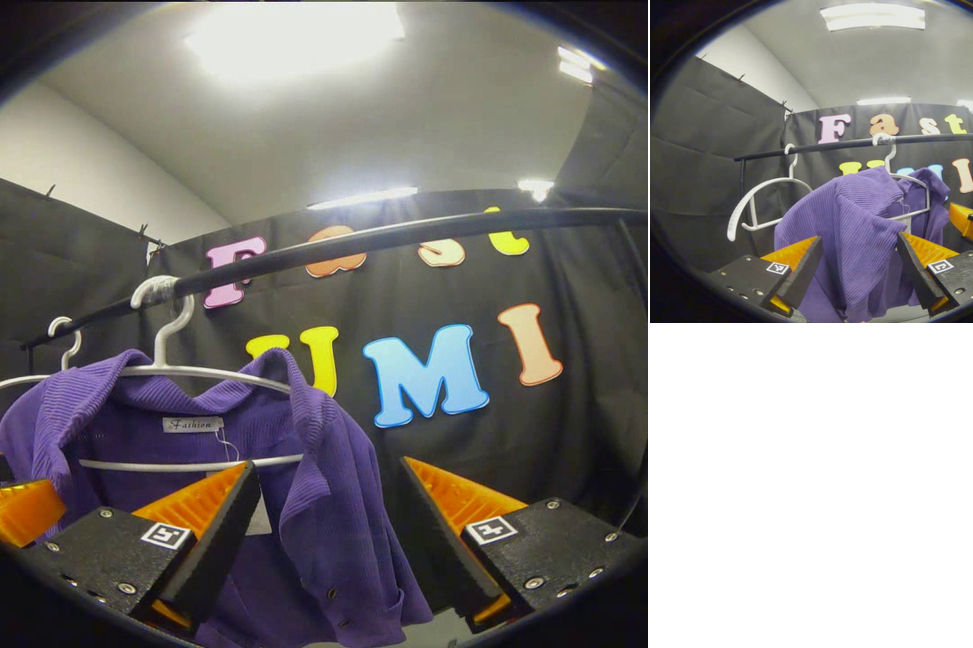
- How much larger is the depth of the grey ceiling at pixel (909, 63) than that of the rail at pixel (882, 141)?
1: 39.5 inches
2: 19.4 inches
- 1
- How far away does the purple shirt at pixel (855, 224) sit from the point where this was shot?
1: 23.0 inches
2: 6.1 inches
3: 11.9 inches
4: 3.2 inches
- 2
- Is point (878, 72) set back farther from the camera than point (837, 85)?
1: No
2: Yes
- 1
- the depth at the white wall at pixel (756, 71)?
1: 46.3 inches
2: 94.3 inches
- 1
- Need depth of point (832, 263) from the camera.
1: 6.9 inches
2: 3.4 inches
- 1
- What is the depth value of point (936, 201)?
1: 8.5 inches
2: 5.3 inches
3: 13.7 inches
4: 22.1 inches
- 1
